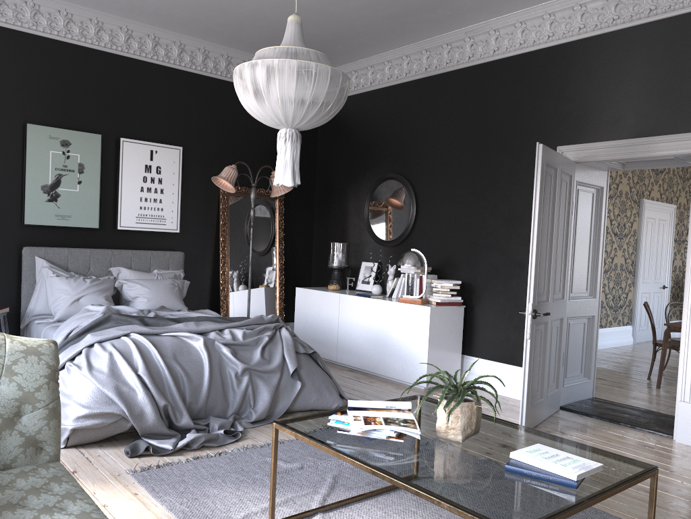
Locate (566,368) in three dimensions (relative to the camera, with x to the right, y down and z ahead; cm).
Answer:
(219, 96, 594)

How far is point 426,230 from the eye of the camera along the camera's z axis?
23.3 ft

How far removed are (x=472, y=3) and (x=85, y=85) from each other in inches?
167

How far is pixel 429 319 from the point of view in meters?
6.18

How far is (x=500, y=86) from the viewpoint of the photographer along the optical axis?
632 centimetres

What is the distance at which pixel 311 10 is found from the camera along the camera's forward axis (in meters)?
6.26

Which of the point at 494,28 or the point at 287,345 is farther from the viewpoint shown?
the point at 494,28

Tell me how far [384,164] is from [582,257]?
2783mm

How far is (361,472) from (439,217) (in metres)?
3.75

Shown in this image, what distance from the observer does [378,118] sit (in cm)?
776

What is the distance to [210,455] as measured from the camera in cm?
407

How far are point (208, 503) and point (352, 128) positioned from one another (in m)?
5.87

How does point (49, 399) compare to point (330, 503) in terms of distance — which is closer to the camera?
point (49, 399)

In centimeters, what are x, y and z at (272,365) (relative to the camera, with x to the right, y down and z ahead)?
(-62, 79, 504)

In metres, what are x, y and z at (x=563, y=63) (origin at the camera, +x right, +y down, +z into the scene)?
(2.10, -2.00, 5.77)

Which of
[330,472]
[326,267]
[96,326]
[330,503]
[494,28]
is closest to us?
[330,503]

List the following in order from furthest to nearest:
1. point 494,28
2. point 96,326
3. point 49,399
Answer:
point 494,28
point 96,326
point 49,399

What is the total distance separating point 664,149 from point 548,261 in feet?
4.37

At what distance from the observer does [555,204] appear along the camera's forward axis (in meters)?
5.19

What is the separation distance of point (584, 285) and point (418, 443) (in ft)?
12.9

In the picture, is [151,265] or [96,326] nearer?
[96,326]

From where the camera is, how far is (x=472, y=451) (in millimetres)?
2729

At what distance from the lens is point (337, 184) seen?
27.5 ft
